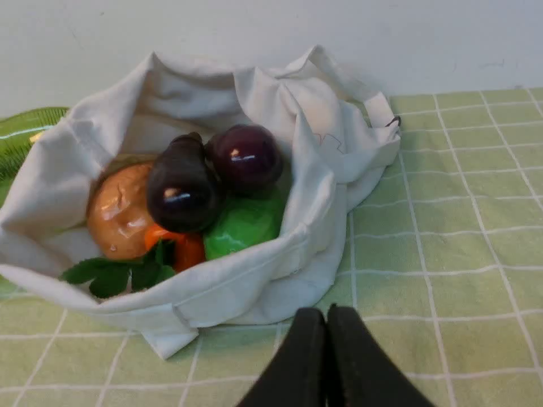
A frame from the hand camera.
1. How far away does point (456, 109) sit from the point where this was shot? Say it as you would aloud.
fifty-three centimetres
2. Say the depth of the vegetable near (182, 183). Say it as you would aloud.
thirty centimetres
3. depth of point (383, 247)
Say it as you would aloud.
thirty-eight centimetres
